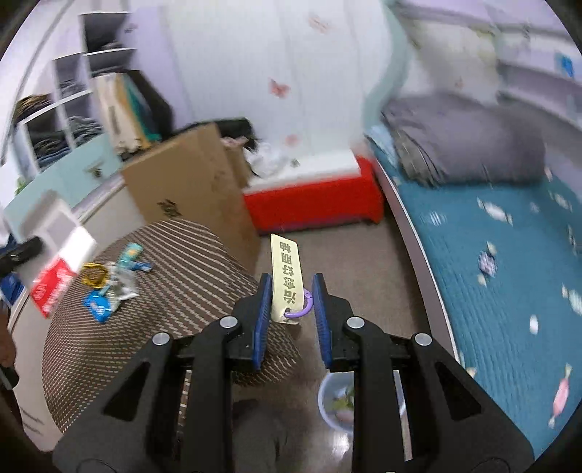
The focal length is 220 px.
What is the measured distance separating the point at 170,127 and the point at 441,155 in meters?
1.473

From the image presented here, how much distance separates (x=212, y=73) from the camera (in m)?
1.148

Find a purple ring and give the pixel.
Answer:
[309, 302]

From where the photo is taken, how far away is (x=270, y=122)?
4.443 ft

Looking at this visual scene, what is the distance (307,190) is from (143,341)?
1097 mm

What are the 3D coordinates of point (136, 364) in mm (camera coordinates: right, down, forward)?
(-50, 45, 49)

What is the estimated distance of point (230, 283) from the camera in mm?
292

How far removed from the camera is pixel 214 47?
103.5 cm

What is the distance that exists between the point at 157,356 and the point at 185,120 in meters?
1.611

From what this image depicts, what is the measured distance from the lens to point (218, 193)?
38.71 inches

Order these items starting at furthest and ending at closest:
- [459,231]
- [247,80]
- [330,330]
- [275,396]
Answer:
[247,80]
[275,396]
[459,231]
[330,330]

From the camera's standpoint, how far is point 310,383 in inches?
28.20

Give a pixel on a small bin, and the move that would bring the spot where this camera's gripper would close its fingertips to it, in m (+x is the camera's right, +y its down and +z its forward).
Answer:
[336,402], offset (0.157, 0.595, 0.477)

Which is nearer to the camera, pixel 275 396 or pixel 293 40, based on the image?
pixel 275 396

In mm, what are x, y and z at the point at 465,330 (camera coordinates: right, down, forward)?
(395, 241, 356)

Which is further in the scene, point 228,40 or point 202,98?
point 202,98

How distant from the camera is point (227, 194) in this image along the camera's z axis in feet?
3.523

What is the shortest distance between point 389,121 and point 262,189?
816 mm

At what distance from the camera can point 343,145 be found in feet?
4.584
